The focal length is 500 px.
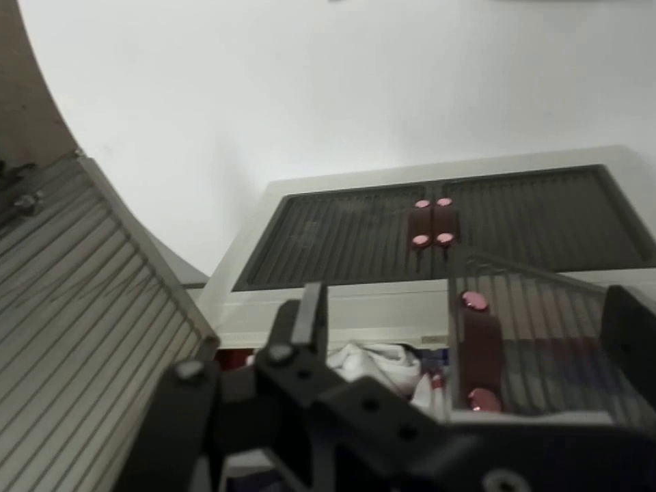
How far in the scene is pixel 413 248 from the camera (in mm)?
512

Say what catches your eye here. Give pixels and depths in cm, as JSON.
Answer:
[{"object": "door", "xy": [545, 328], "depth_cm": 37.8}]

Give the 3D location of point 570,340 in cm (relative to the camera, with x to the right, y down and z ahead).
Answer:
(18.5, 7.2, 36.8)

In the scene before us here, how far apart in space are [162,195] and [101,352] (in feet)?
1.43

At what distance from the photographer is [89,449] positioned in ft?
1.15

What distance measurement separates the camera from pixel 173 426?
94 millimetres

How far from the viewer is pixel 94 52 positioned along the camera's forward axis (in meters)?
0.67

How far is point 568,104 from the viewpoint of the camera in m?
0.58

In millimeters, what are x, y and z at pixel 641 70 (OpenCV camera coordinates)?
(357, -201, 545)

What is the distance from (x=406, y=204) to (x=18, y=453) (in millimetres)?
429

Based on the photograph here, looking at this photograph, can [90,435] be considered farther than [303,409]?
Yes

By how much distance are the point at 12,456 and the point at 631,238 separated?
0.51 metres

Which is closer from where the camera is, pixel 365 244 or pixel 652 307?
pixel 652 307

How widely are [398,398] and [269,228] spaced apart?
1.730 ft

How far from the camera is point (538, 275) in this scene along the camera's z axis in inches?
16.23

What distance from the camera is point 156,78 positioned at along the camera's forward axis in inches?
26.34

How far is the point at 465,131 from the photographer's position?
62.7 cm

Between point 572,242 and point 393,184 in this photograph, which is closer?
point 572,242
